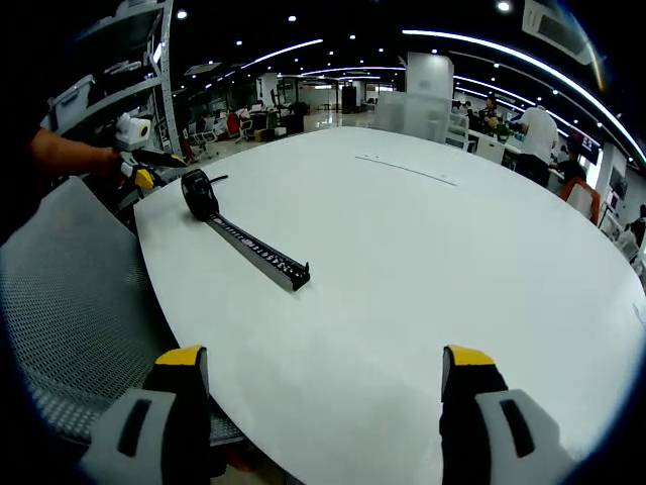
**When you look at this picture and think about how far things are from the camera, which would you say is nearer, point column 148, row 260 or point column 335, row 421? Reply in plain English.**
Looks like point column 335, row 421.

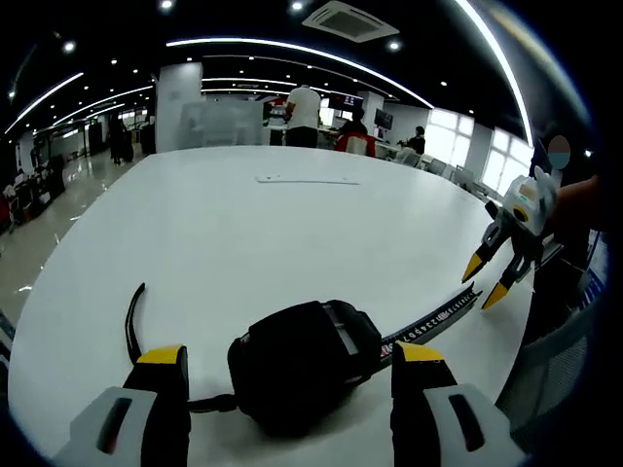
**When you look at this picture and think about how far things are from the camera, which would you say is nearer, point column 193, row 359 or point column 429, row 126? Reply in plain English.**
Looks like point column 193, row 359.

